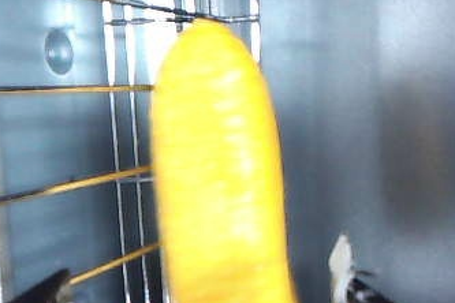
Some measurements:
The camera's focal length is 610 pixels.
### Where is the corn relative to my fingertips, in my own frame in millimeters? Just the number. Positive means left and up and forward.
-5, 5, -5

